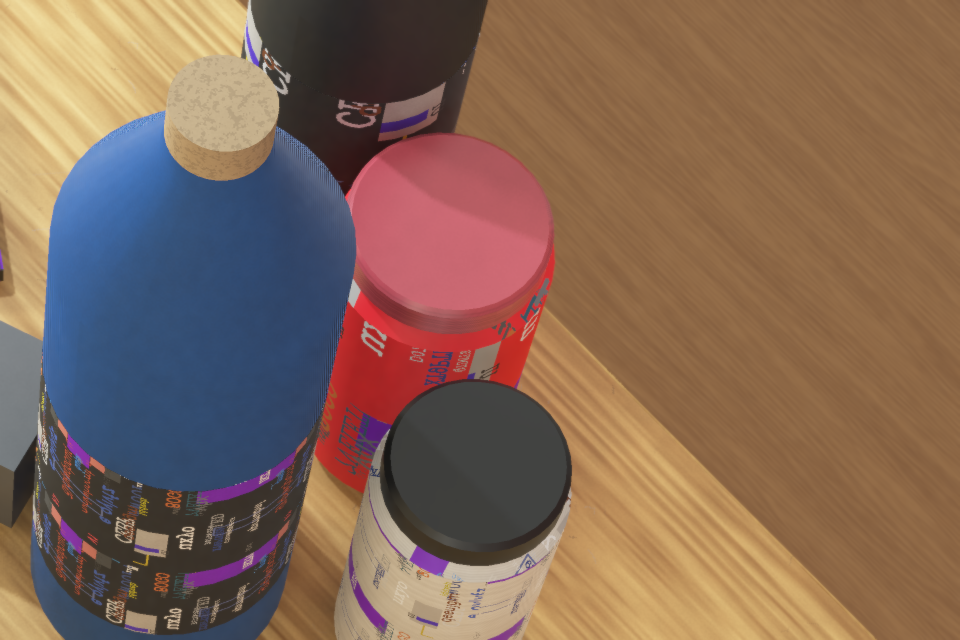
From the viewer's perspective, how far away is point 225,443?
3.477ft

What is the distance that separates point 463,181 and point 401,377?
68 millimetres

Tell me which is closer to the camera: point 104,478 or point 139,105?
point 104,478

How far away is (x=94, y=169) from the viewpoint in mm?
1023

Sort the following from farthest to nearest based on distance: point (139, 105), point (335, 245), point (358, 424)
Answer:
1. point (139, 105)
2. point (358, 424)
3. point (335, 245)

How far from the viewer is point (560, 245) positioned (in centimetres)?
238.0

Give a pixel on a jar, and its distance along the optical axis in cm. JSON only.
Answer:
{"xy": [434, 285], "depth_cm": 114.3}

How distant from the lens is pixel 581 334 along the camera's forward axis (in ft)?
7.718

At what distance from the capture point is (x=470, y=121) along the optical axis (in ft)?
7.919

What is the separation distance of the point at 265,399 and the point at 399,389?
14.5cm

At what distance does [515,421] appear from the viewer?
113.1 centimetres

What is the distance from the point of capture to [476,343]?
1157mm

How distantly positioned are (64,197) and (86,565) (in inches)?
6.67

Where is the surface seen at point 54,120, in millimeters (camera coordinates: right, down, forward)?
(-155, -72, 1316)

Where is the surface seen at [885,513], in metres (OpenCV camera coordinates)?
(0.260, 0.124, 2.323)

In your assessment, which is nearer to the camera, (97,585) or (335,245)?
(335,245)

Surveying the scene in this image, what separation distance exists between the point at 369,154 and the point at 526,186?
0.196 ft

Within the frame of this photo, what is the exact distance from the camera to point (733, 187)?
7.933ft
